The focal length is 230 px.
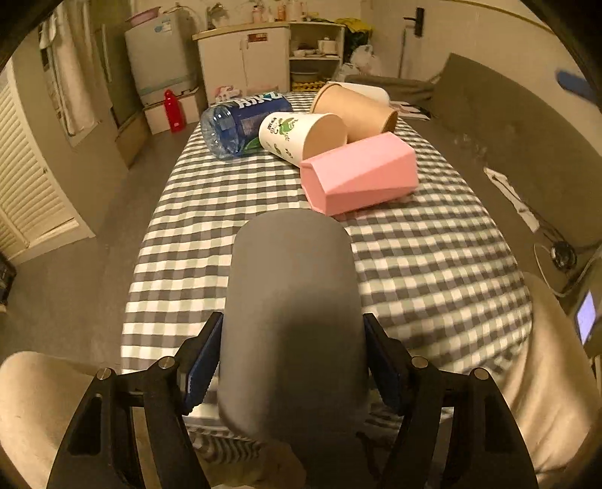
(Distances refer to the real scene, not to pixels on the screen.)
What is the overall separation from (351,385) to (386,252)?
124mm

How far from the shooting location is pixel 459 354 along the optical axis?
0.124 m

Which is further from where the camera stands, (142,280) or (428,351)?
(142,280)

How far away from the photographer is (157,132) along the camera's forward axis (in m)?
1.541

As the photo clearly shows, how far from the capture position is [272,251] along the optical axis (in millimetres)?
103

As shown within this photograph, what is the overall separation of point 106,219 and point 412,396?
139.1cm

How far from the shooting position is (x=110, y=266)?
78.0cm

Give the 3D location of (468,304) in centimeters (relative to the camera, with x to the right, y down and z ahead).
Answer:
(14.3, 3.8, 14.5)

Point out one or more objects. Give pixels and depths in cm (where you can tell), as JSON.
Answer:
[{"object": "checkered table", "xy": [432, 263], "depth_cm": 17.0}, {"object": "white printed paper cup", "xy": [301, 135], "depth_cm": 19.2}, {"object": "pink cup", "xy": [361, 174], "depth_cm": 16.6}, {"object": "blue-labelled water bottle", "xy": [241, 124]}, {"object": "grey metal cup", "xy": [292, 308], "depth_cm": 9.0}, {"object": "brown paper cup", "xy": [357, 110], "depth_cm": 21.2}]

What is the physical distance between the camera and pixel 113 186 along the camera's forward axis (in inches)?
41.30

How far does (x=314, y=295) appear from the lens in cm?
9.3

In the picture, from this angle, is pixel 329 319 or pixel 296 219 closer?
pixel 329 319

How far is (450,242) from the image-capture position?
7.19 inches

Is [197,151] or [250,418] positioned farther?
[197,151]

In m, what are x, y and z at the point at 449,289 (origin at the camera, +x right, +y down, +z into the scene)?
(0.126, 0.026, 0.154)

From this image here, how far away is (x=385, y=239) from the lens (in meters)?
0.185

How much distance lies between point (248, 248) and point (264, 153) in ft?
0.671

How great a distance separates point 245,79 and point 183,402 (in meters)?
2.090
